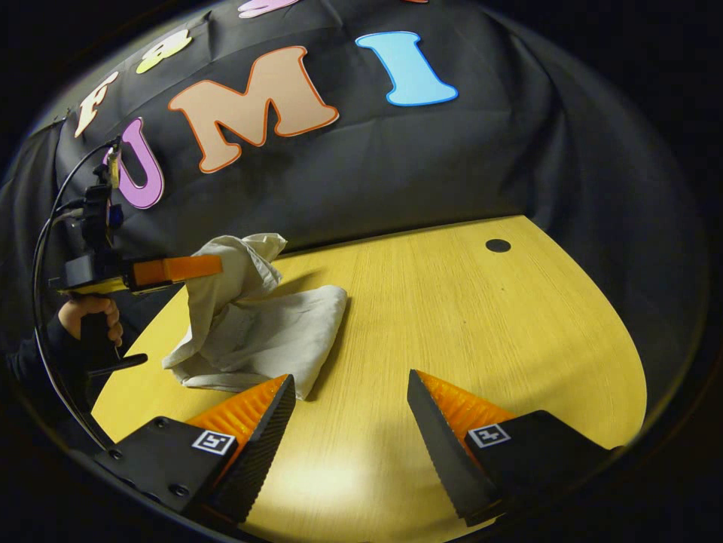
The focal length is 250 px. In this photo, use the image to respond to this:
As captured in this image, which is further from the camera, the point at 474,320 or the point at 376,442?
the point at 474,320

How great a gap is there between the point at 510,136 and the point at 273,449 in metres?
0.646

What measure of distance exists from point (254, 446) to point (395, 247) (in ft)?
1.688

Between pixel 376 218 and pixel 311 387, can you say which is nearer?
pixel 311 387

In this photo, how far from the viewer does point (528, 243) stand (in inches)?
17.03

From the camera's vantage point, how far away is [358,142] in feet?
1.448

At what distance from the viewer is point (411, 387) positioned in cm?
13.8

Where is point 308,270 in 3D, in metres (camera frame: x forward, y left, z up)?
(0.554, 0.123, 0.003)

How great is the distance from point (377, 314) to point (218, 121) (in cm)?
60.1

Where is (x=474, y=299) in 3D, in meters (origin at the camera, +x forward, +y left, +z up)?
(0.353, -0.180, -0.050)

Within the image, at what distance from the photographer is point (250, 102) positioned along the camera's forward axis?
0.372 meters

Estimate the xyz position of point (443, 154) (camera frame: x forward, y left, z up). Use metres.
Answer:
(0.433, -0.176, 0.276)

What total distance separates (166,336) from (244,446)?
2.064 feet

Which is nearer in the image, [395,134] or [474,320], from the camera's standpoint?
[474,320]

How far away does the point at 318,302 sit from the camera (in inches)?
15.13

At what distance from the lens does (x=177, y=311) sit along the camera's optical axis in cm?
57.0

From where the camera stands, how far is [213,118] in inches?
14.98

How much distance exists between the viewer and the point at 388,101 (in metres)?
0.375

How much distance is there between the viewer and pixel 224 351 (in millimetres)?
335

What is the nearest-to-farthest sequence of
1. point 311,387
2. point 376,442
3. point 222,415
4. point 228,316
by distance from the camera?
point 222,415 < point 376,442 < point 311,387 < point 228,316

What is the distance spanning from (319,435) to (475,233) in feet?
1.763

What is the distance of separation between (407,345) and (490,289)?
180 mm

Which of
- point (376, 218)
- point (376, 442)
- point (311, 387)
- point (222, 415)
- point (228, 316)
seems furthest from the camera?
point (376, 218)
